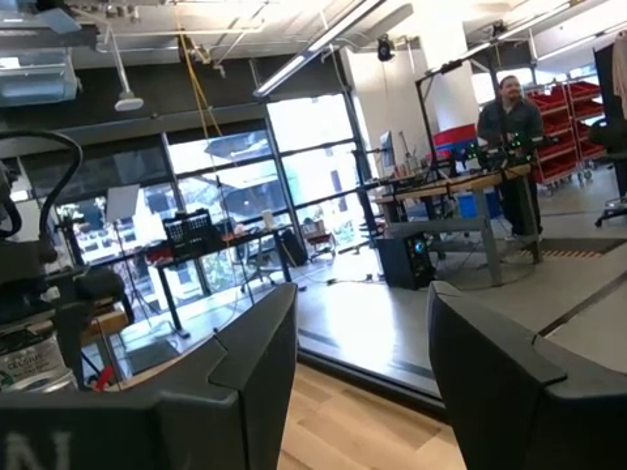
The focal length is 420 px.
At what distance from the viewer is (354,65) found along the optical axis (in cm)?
504.2

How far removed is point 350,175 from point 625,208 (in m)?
2.881

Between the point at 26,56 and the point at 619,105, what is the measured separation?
4822mm

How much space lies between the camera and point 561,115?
3977mm

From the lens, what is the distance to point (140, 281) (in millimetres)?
4350

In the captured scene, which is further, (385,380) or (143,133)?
(143,133)

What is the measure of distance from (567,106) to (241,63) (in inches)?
138.10

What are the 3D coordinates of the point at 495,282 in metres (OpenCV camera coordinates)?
(1.330, 0.347, 3.045)

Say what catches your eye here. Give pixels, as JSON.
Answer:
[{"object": "person", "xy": [508, 131]}]

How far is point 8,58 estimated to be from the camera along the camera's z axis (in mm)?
3327

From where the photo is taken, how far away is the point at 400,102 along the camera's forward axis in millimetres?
5097

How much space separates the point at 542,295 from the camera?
261.9cm

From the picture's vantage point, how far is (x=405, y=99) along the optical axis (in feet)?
16.726

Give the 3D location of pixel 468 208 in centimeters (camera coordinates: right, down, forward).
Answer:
(128.7, -22.3, 348.3)

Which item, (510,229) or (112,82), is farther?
(112,82)

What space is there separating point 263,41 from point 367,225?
235.1 cm

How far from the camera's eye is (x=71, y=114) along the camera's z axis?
4.357m

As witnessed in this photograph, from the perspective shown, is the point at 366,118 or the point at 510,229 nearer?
the point at 510,229
